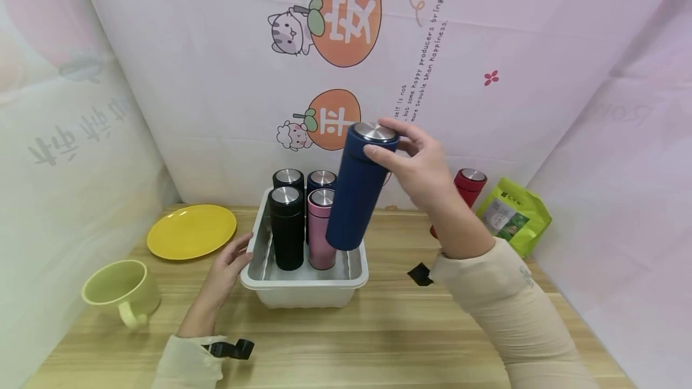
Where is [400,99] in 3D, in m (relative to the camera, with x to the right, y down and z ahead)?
(0.133, -0.227, 0.558)

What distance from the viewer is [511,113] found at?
58.6 centimetres

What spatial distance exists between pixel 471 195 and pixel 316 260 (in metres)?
0.40

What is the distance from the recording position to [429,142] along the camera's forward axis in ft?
0.93

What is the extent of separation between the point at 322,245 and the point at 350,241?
0.540ft

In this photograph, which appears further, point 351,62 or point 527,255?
point 527,255

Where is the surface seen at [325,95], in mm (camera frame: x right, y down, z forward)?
(-29, -236, 553)

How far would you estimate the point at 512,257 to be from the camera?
0.882 ft

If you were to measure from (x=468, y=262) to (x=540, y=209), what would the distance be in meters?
0.44

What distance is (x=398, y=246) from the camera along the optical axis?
0.70m

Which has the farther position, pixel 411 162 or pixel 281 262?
pixel 281 262

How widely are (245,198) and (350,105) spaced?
419mm

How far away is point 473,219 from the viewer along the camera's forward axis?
271 millimetres

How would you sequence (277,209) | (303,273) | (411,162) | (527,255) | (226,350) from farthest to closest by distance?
(527,255) > (303,273) > (277,209) > (226,350) > (411,162)

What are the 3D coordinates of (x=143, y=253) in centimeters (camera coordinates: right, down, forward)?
(-45.2, 15.3, 59.3)

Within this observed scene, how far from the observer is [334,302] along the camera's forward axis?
495mm

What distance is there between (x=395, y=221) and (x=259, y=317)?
45.7 centimetres

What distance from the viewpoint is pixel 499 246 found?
273 millimetres

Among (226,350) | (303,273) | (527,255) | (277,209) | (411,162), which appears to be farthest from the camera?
(527,255)

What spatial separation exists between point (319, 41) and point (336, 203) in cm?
35.0

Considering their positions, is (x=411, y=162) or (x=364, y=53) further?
(x=364, y=53)

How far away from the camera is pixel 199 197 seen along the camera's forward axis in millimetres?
747

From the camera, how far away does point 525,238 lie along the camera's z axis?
617 mm
